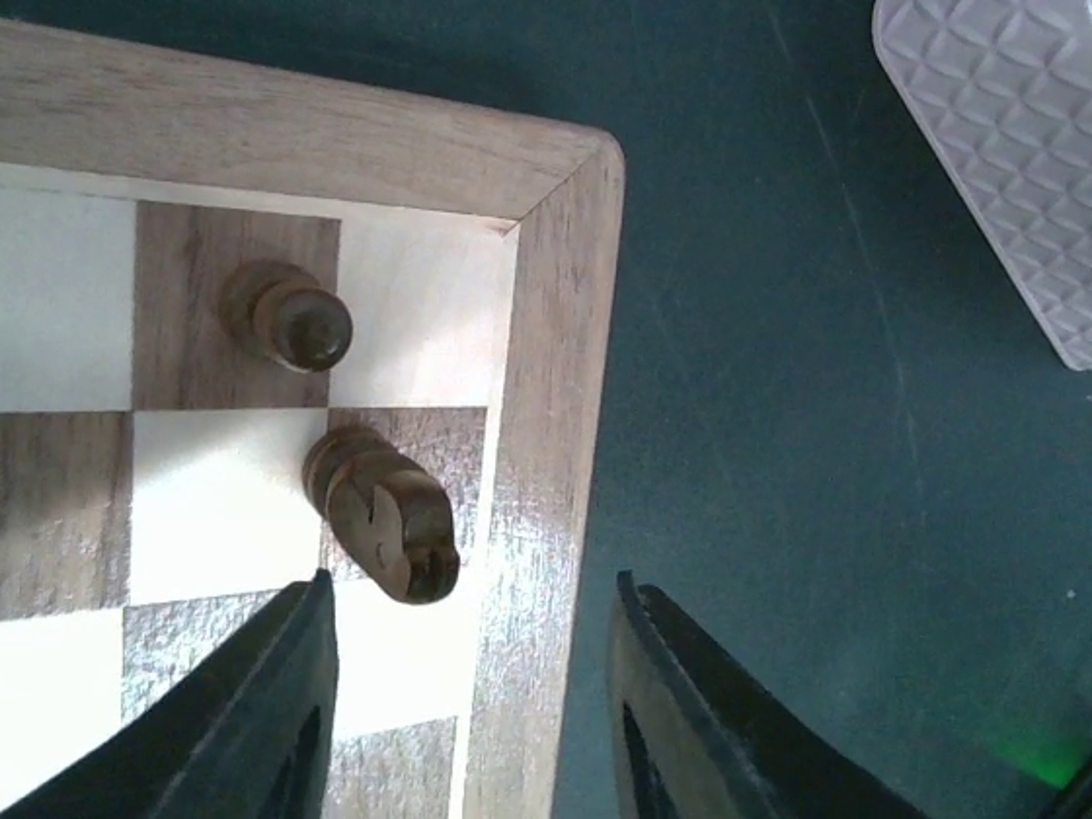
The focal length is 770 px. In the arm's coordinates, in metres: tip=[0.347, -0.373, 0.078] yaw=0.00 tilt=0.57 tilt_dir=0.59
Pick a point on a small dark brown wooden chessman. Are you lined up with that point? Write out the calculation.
Small dark brown wooden chessman: at (387, 509)
Where the gripper would land: (458, 605)
Offset right in the image ≈ -0.008 m
Offset up in the image ≈ 0.013 m
Image right, in the arm's axes = (cos(yaw), sin(yaw)) = (cos(0.00), sin(0.00)) = (1.000, 0.000)
Image up, in the arm's axes = (-sin(yaw), cos(yaw)) = (0.000, 1.000)
Move = offset right × image right + offset up × image up = -0.008 × (1.000, 0.000) + 0.013 × (0.000, 1.000) = (-0.008, 0.013) m
Goal = tip + move = (0.347, -0.373) + (-0.008, 0.013) = (0.339, -0.360) m
Distance to move = √((-0.008)² + 0.013²) = 0.015 m
Lined up (within 0.02 m)? 0.015 < 0.02, so yes
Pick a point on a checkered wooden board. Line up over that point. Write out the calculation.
Checkered wooden board: at (75, 504)
Where the gripper would land: (458, 605)
Offset right in the image ≈ -0.044 m
Offset up in the image ≈ 0.010 m
Image right, in the arm's axes = (cos(yaw), sin(yaw)) = (cos(0.00), sin(0.00)) = (1.000, 0.000)
Image up, in the arm's axes = (-sin(yaw), cos(yaw)) = (0.000, 1.000)
Move = offset right × image right + offset up × image up = -0.044 × (1.000, 0.000) + 0.010 × (0.000, 1.000) = (-0.044, 0.010) m
Goal = tip + move = (0.347, -0.373) + (-0.044, 0.010) = (0.303, -0.363) m
Distance to move = √((-0.044)² + 0.010²) = 0.045 m
Lined up to begin with (within 0.02 m)? 0.045 ≥ 0.02, so no
